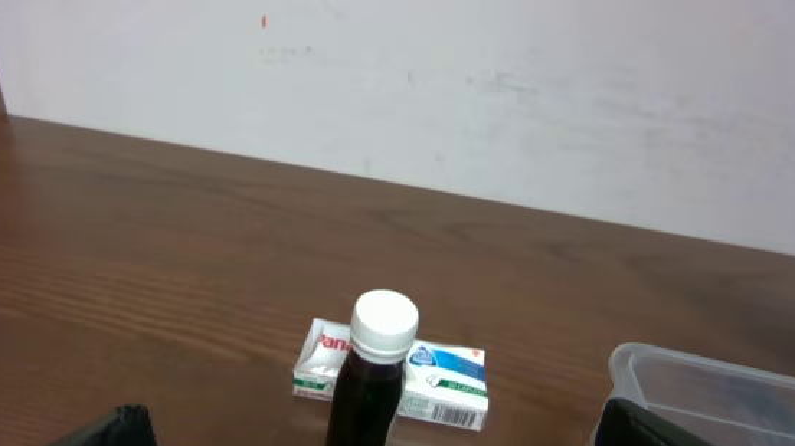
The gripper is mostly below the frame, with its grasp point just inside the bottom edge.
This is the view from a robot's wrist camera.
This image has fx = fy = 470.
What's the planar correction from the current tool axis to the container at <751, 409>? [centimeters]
20.5 cm to the right, then 10.6 cm down.
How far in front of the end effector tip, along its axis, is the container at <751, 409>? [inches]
4.5 in.
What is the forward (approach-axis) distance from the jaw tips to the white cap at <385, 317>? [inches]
4.2 in.
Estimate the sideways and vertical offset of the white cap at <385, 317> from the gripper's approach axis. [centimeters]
1.0 cm to the right, then 4.2 cm down.
